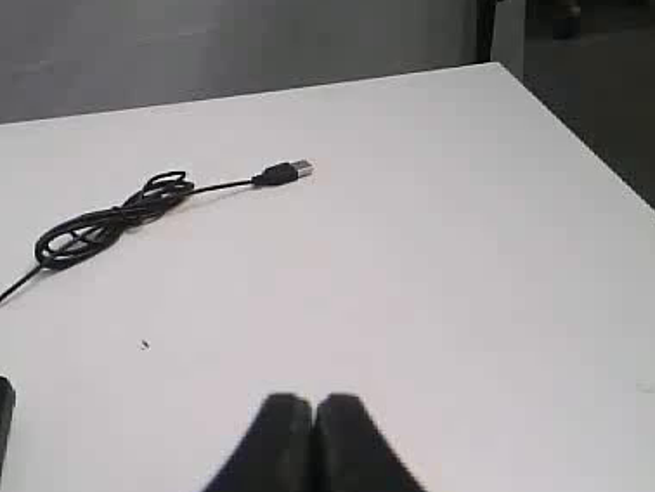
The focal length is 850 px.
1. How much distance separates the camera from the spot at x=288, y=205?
~53.8 cm
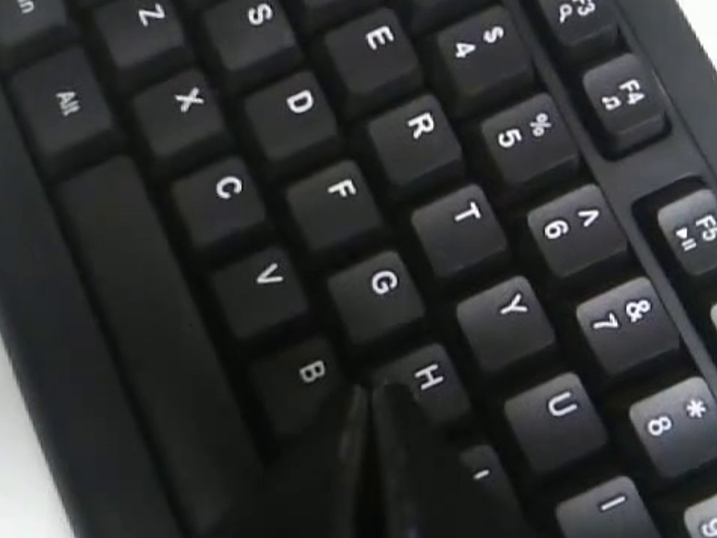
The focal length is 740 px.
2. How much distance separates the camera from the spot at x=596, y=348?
~13.1 cm
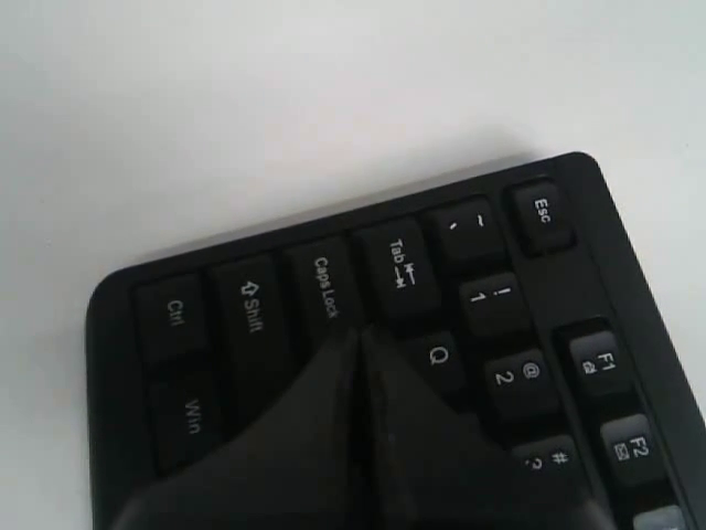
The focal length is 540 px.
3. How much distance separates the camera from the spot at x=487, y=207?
~13.8 cm
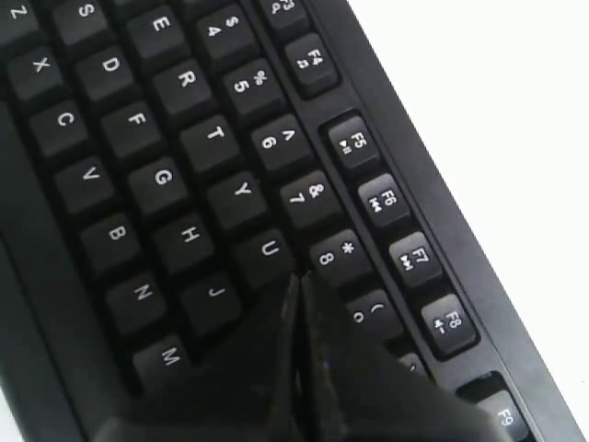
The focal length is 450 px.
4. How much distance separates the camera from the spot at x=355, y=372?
~6.9 cm
